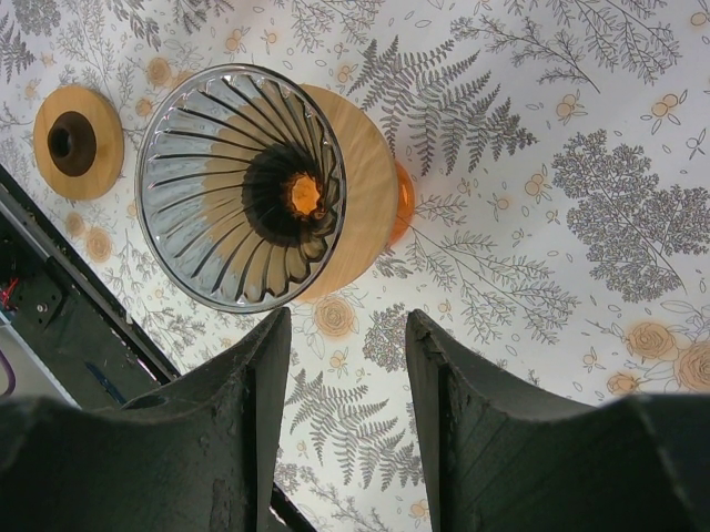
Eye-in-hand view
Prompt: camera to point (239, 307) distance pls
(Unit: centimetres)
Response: 20.1 cm

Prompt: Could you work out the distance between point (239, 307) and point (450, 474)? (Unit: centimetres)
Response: 13.9 cm

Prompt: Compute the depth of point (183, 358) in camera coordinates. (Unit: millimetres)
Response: 465 mm

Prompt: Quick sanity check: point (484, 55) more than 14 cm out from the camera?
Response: yep

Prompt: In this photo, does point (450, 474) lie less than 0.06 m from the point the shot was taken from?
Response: nope

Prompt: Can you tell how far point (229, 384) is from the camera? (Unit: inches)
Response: 3.3 in

